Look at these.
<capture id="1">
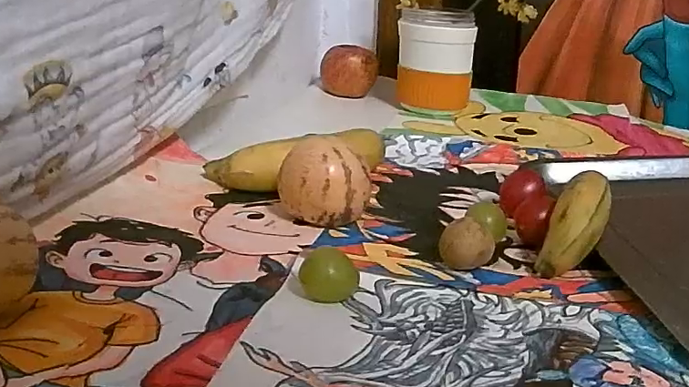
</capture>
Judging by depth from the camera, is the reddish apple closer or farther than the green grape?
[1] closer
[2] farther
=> 2
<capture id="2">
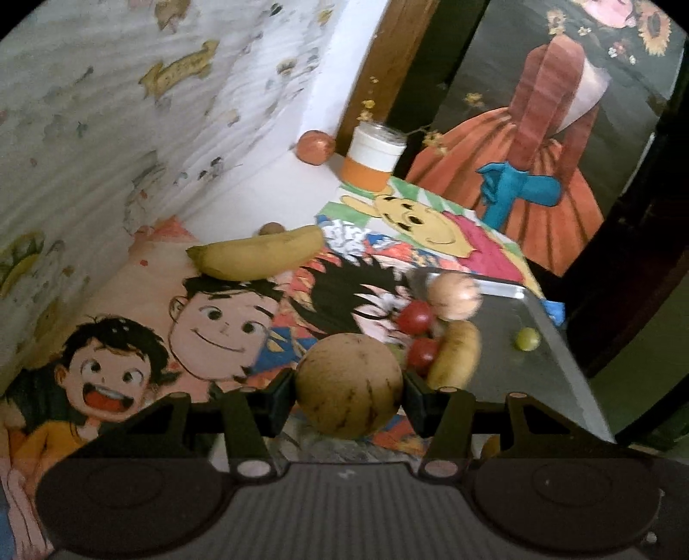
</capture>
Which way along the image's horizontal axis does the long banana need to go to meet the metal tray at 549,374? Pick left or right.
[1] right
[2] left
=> 1
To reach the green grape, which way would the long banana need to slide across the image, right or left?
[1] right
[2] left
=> 1
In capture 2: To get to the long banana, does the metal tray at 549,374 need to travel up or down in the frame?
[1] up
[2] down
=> 1
